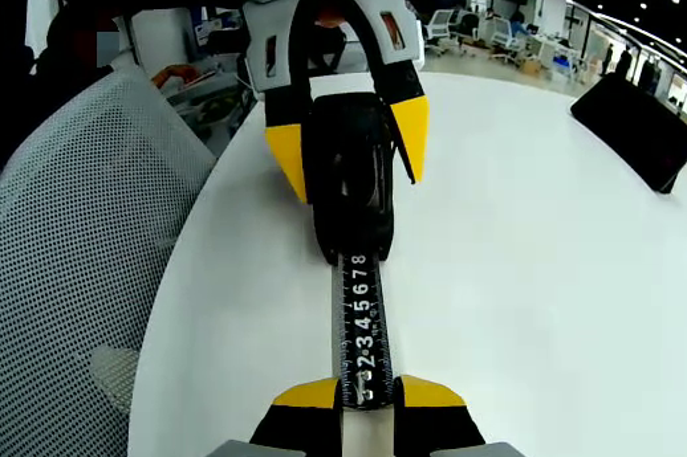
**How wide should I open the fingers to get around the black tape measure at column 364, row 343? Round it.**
roughly 2 cm

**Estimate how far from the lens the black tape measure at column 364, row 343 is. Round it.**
roughly 13 cm

